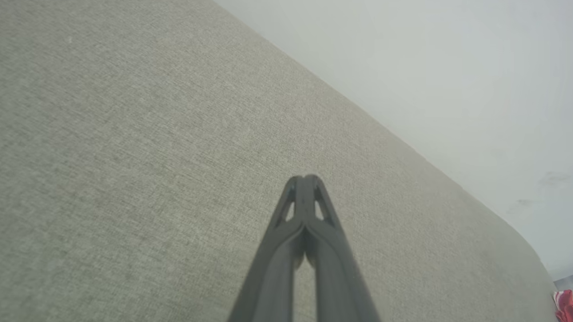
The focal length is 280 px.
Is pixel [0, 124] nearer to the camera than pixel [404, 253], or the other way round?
Pixel [0, 124]
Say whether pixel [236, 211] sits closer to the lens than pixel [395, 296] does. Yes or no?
Yes
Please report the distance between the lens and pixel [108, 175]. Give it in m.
Around 0.174 m
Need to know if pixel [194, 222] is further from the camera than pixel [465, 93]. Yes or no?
No
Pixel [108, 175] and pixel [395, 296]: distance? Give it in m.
Around 0.236 m
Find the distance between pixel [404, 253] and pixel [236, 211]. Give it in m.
Around 0.181 m
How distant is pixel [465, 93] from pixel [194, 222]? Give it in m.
Around 0.635 m
